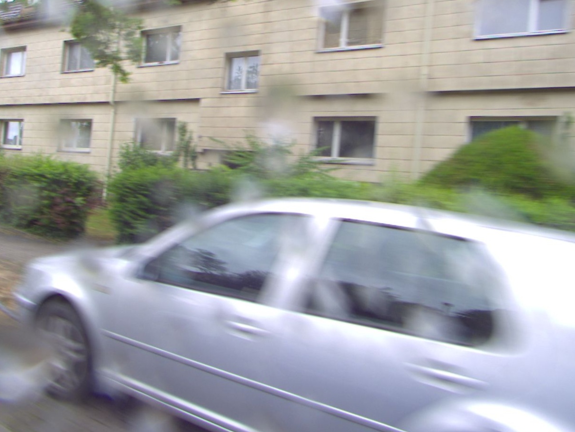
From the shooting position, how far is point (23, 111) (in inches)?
661

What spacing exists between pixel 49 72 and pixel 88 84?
2.09m

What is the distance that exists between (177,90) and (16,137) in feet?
27.8

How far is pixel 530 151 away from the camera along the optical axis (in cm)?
667

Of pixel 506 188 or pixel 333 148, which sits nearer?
pixel 506 188

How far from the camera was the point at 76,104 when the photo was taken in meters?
15.5

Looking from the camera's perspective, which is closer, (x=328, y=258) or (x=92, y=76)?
(x=328, y=258)

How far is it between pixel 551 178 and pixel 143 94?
11431 millimetres

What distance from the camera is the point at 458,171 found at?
6855 millimetres

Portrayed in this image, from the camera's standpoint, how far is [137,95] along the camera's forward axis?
46.5 ft

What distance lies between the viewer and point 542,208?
17.8 feet

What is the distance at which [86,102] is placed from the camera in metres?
15.2

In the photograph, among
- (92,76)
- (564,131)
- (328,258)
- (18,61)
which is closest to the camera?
(328,258)

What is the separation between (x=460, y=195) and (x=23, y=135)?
16.3 meters

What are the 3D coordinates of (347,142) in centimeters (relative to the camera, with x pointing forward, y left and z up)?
(1570, -195, 235)

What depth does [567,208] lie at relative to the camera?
5582 millimetres

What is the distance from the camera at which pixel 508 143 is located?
6.85 metres

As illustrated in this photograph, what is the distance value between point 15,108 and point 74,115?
333cm

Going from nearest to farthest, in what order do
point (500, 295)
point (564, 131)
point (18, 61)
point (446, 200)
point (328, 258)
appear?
point (500, 295)
point (328, 258)
point (446, 200)
point (564, 131)
point (18, 61)

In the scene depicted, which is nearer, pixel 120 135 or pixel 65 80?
pixel 120 135

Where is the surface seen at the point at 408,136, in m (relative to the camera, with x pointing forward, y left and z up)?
(10.90, -2.73, 1.74)

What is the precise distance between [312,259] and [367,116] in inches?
378

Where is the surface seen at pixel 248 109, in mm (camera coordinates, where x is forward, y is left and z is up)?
(12483, 1078, 2738)
